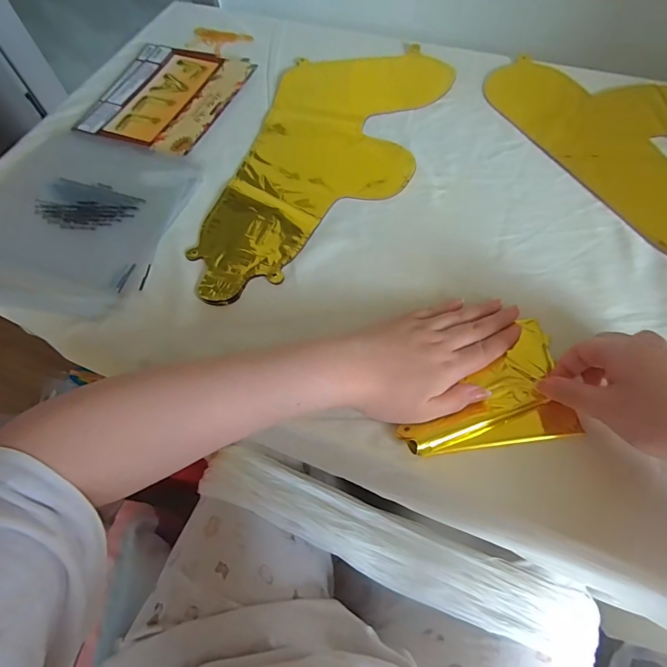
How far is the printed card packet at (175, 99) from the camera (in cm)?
54.4
